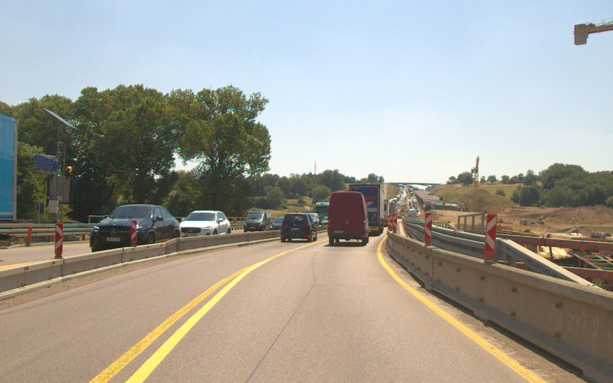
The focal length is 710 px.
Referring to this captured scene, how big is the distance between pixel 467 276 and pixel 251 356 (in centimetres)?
542

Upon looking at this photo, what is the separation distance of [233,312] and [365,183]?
48.1m

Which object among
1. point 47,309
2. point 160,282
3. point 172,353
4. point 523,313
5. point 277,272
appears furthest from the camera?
point 277,272

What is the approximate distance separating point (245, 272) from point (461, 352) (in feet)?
34.0

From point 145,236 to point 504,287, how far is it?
12.2 meters

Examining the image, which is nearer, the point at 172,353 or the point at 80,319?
the point at 172,353

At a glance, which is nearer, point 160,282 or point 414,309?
point 414,309

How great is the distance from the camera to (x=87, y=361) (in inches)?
280

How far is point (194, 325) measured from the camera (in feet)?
30.6

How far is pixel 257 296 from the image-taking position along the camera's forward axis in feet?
41.4

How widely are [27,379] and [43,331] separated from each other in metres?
2.82

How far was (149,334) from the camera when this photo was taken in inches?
337

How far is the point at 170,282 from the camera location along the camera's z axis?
15125 mm

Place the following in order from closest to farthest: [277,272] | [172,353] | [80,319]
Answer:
1. [172,353]
2. [80,319]
3. [277,272]

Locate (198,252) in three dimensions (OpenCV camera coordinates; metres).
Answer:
(-3.98, 2.13, 25.98)

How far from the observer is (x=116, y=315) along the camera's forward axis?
10176 millimetres

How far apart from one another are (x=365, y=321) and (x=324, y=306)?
5.15 feet

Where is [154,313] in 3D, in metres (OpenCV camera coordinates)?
(-2.23, 1.71, 10.29)

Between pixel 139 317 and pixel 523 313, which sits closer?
pixel 523 313

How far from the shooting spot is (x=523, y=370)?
6.94 m

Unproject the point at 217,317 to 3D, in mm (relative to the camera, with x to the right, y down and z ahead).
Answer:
(-1251, 1701, 9953)

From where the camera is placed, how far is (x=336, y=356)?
7.41m

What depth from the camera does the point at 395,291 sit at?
13791 mm
